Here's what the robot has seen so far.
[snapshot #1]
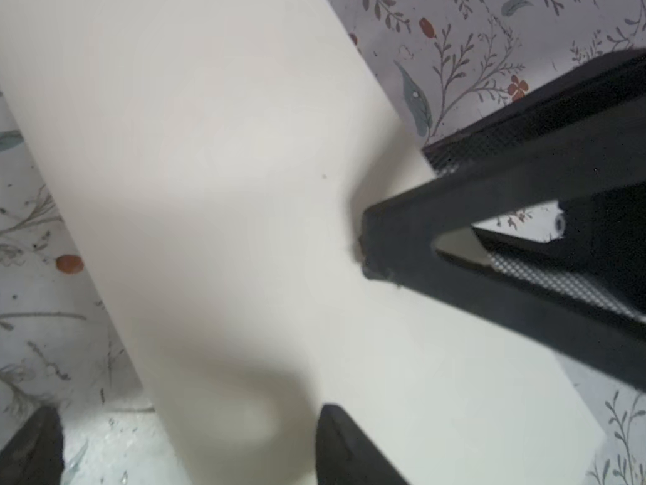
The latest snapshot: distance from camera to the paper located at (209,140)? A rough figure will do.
roughly 9 centimeters

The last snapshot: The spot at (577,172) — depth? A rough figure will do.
roughly 10 centimeters

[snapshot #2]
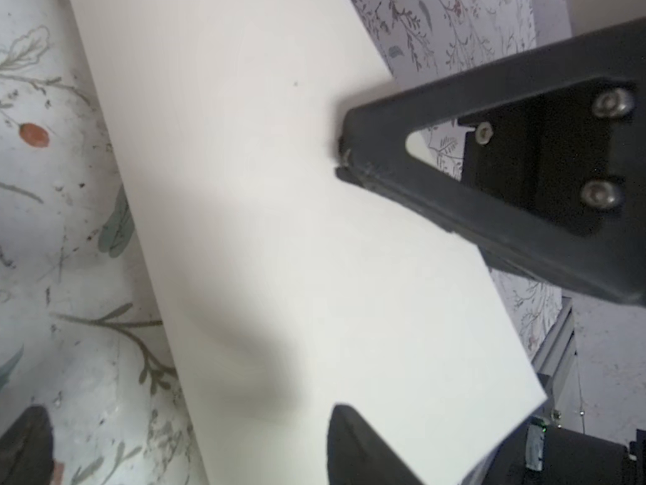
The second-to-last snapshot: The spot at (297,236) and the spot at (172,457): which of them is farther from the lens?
the spot at (172,457)

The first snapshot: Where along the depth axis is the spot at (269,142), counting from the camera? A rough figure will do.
roughly 10 centimeters

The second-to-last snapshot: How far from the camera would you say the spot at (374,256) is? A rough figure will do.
roughly 11 centimeters

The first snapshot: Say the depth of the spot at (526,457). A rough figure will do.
roughly 15 centimeters

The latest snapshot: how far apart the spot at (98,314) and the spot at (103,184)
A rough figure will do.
roughly 4 centimeters

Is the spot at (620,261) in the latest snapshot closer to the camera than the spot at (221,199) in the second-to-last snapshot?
no

